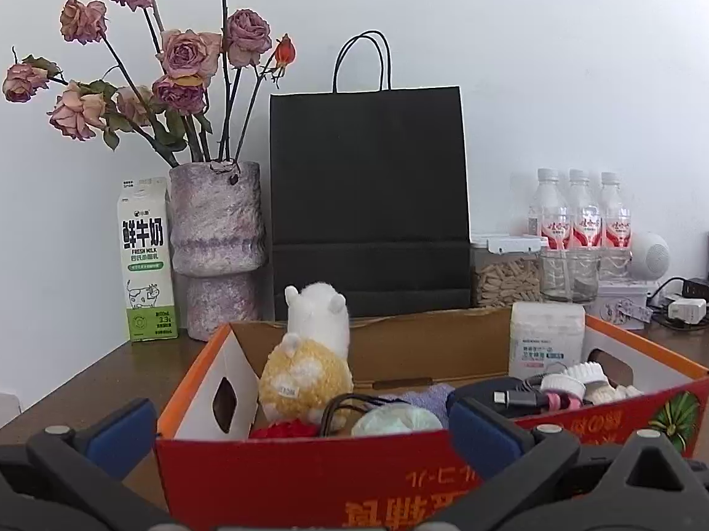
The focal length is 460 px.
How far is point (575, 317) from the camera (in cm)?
32.7
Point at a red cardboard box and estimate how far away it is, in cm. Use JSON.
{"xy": [220, 477], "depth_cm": 19.7}
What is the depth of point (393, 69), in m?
0.631
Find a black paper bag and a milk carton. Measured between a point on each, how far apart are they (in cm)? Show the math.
Black paper bag: at (367, 172), depth: about 56.1 cm
Milk carton: at (148, 289), depth: about 62.2 cm
Difference across the image: about 33.2 cm
Depth difference = 62.2 - 56.1 = 6.1 cm
Straight-line distance = sqrt(difference across the image^2 + depth difference^2) = sqrt(33.2^2 + 6.1^2) = 33.8 cm
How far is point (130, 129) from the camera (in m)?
0.539
